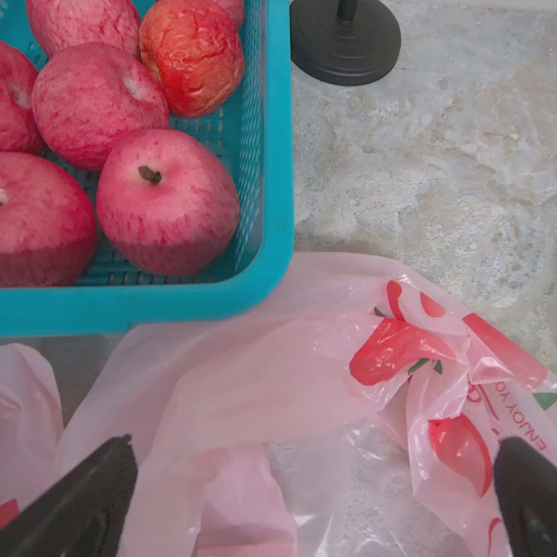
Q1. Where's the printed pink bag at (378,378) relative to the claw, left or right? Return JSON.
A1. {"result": "right"}

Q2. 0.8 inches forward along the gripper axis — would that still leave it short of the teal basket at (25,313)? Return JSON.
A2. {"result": true}

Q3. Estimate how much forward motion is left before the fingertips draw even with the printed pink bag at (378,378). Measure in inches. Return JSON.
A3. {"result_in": 3.0}

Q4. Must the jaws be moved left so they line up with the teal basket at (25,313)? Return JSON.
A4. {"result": true}

